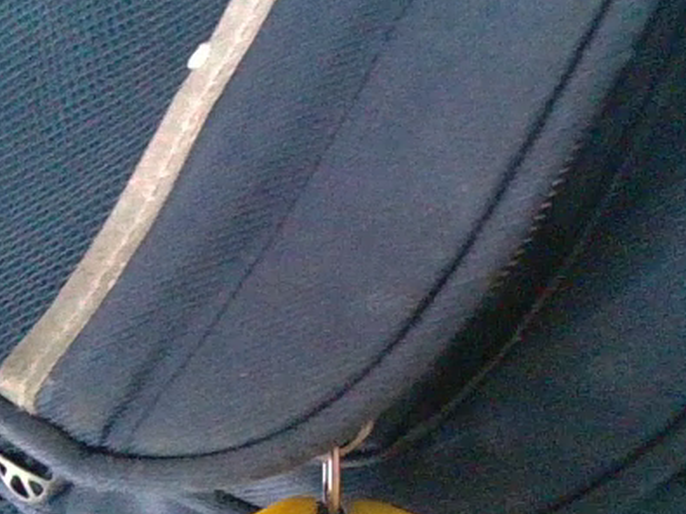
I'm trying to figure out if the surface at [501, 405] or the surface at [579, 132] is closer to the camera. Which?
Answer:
surface at [579, 132]
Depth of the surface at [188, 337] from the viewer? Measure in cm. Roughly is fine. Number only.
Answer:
9
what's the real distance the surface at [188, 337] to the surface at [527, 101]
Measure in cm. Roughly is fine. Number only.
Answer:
5
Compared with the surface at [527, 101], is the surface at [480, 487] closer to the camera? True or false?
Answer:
false
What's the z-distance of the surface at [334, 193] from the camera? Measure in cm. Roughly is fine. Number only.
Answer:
8
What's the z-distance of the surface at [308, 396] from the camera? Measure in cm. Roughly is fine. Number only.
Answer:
8
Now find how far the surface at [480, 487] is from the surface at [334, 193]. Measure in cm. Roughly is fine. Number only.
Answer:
5
